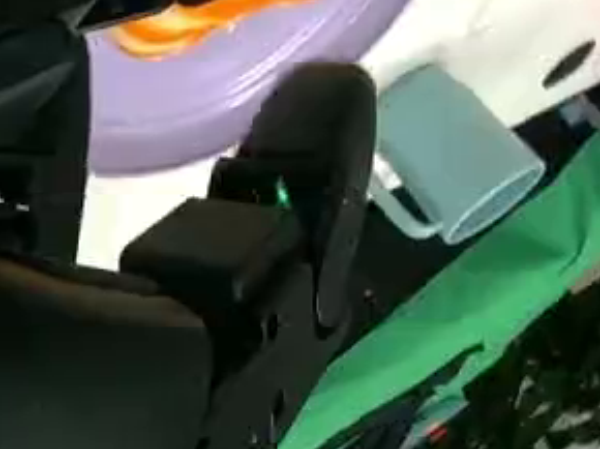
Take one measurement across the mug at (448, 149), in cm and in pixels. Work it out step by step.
Real size: about 9.0 cm
Opposite edges: (385, 213), (488, 110)
Size in pixels = sqrt((488 - 385)^2 + (213 - 110)^2) = 146 px
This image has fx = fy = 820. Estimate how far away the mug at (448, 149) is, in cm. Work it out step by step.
Distance from the camera = focal length * real size / size in pixels = 820 * 9.0 / 146 = 50.5 cm
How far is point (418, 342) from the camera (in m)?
0.929
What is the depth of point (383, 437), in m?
1.284
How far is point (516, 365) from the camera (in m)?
4.143
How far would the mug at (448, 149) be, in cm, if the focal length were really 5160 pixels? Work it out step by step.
Distance from the camera = focal length * real size / size in pixels = 5160 * 9.0 / 146 = 318.1 cm
